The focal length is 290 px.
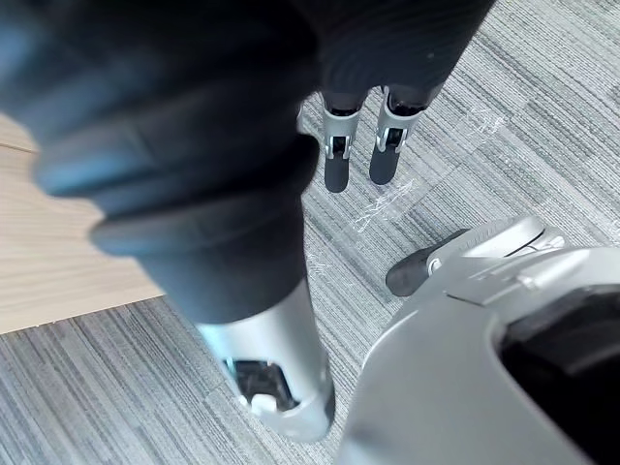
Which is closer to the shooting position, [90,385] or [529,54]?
[529,54]

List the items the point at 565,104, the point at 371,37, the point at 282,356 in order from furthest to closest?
the point at 565,104, the point at 282,356, the point at 371,37

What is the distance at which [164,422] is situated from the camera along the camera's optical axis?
2.416ft

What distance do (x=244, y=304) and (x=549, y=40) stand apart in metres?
0.704

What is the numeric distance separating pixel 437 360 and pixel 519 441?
0.175ft

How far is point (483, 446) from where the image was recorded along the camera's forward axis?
8.6 centimetres

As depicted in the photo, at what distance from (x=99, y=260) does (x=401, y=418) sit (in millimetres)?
408

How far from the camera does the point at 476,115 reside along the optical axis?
0.522m

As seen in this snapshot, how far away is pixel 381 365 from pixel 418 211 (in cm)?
45.0

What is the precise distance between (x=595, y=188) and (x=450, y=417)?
1.944 ft

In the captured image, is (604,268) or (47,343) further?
(47,343)

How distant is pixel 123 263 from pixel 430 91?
1.436 feet

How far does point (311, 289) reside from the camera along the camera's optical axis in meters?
0.615

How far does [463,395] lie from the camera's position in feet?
0.352

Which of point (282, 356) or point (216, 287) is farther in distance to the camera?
point (282, 356)

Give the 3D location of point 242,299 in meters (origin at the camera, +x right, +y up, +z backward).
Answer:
(-0.014, -0.014, -0.071)

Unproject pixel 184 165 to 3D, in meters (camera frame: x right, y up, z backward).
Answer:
(-0.017, 0.012, -0.044)

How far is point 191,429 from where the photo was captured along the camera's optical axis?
71.2cm

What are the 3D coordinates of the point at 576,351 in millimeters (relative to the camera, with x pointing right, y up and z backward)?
(110, -43, -115)

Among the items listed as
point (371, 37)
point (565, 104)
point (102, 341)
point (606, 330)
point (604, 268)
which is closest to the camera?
point (371, 37)

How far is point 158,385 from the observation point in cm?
73.6

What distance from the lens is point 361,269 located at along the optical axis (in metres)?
0.582

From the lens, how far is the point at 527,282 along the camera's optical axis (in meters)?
0.151
